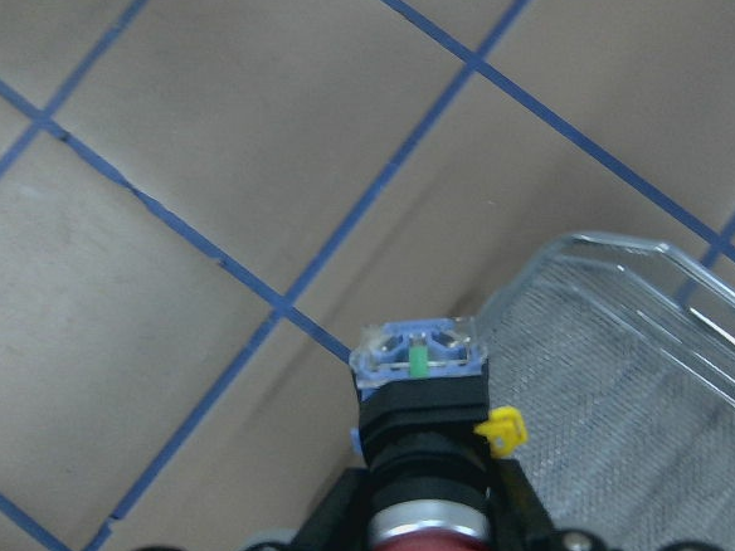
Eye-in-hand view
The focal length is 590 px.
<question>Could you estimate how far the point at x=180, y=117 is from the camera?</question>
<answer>45.4 cm.</answer>
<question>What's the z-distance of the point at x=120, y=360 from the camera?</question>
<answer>43.9 cm.</answer>
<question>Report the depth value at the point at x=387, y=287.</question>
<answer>43.9 cm.</answer>
